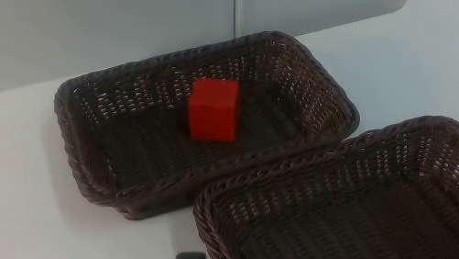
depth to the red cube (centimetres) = 58
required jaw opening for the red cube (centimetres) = 5
